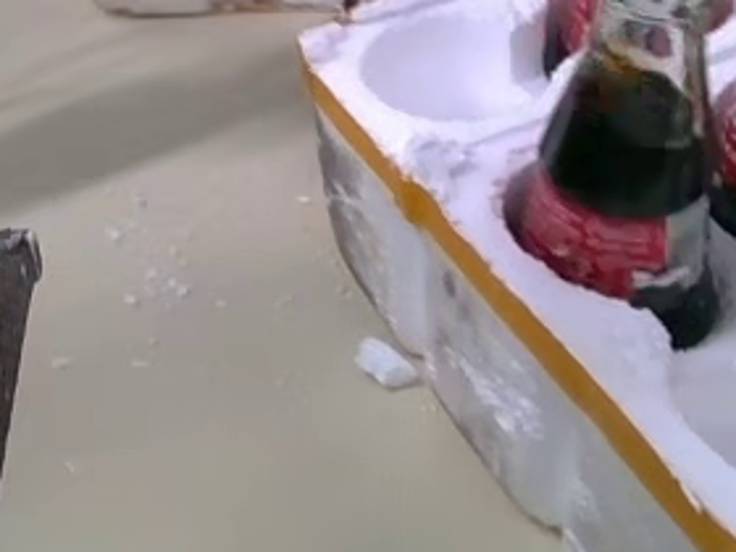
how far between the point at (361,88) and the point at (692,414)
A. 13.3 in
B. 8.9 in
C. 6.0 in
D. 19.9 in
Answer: C
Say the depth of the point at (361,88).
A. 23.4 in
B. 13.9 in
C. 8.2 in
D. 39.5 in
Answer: B
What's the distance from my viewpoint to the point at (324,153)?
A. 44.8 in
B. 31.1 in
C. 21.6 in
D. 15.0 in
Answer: D
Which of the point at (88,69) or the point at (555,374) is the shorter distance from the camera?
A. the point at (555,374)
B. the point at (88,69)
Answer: A
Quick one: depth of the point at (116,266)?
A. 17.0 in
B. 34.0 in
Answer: A
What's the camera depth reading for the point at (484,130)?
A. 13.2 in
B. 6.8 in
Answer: A
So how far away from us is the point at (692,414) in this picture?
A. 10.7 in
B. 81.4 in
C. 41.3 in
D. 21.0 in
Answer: A
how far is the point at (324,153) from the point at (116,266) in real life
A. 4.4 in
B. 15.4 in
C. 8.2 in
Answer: A
